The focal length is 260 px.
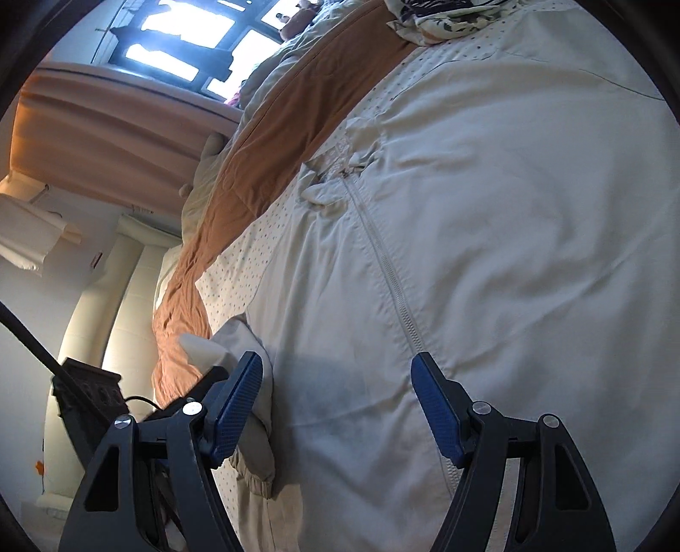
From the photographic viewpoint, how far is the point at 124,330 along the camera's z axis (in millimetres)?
864

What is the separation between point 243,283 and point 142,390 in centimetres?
73.6

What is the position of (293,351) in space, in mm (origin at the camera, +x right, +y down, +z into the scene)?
(-53, 86, 300)

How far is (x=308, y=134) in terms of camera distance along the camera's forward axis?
53.7 cm

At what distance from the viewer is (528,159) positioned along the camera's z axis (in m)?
0.16

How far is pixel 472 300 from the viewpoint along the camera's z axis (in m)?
0.17

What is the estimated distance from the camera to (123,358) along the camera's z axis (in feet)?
2.57

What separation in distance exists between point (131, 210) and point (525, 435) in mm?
1762

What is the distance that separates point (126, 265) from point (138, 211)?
0.37m

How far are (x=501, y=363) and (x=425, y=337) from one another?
6.2cm

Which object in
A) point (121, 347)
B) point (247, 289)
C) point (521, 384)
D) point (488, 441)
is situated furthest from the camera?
point (121, 347)

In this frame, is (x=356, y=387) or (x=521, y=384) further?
(x=356, y=387)

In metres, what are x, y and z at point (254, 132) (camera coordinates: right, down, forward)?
(-0.195, -0.329, 0.544)

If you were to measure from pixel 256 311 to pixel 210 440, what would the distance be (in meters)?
0.36

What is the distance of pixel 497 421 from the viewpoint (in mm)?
63

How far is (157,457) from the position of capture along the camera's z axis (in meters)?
0.06

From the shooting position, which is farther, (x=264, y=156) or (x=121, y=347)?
(x=121, y=347)

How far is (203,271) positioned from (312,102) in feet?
1.66

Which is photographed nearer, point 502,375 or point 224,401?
point 224,401

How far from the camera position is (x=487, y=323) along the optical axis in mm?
156

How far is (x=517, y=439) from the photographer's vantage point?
5.9 cm

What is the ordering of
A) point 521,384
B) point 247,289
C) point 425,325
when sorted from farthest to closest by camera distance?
1. point 247,289
2. point 425,325
3. point 521,384

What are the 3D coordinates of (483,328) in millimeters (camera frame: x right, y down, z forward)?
(93, 33, 158)
